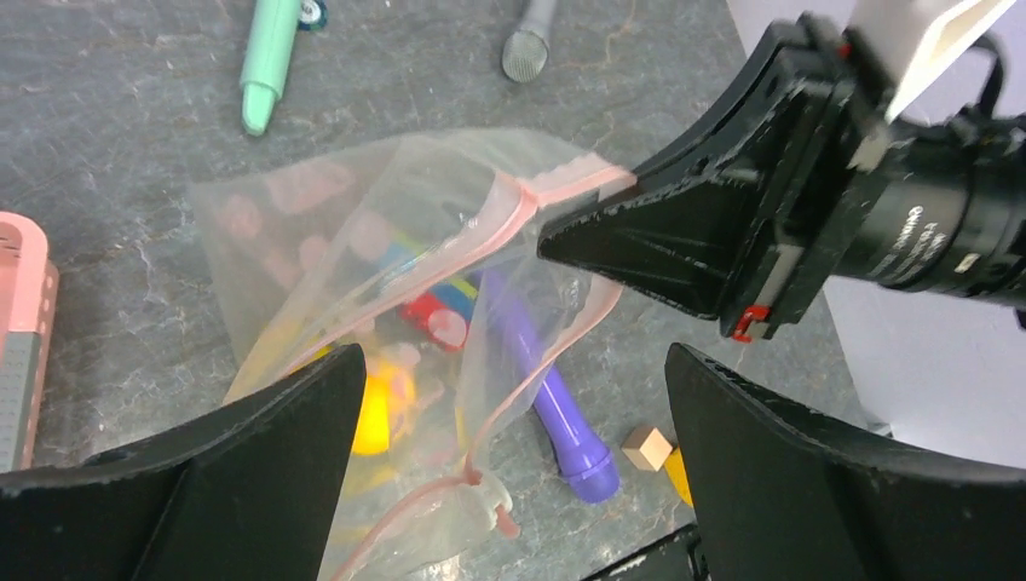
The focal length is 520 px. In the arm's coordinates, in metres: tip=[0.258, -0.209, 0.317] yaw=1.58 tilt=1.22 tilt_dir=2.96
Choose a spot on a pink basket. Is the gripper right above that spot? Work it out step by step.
Pink basket: pixel (27, 266)
Spot straight below the gripper: (344, 418)
Offset right in the image ≈ -0.182 m
Offset up in the image ≈ 0.071 m
Image right, in the arm's axes = (cos(yaw), sin(yaw)) = (cos(1.58), sin(1.58)) = (-0.009, 1.000)
Image up, in the arm's axes = (-sin(yaw), cos(yaw)) = (-1.000, -0.009)
Move = offset right × image right + offset up × image up = -0.182 × (-0.009, 1.000) + 0.071 × (-1.000, -0.009) = (-0.069, -0.183) m
Target = tip + move = (0.258, -0.209) + (-0.069, -0.183) = (0.189, -0.392) m
Distance to move = √((-0.069)² + (-0.183)²) = 0.196 m
Lined up (within 0.02 m)? 0.196 ≥ 0.02, so no
